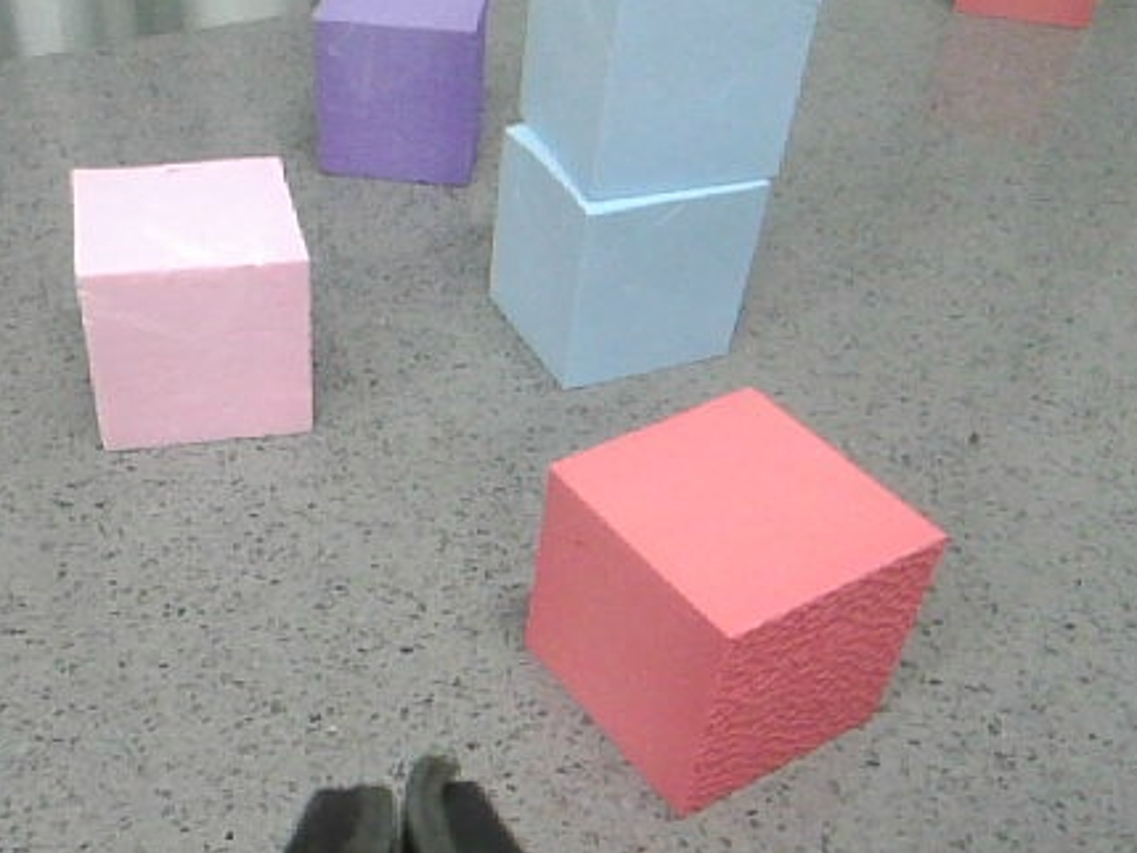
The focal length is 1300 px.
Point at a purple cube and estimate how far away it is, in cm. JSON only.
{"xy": [401, 56], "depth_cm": 47.3}
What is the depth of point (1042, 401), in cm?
41.1
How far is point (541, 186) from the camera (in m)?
0.392
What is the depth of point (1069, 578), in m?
0.353
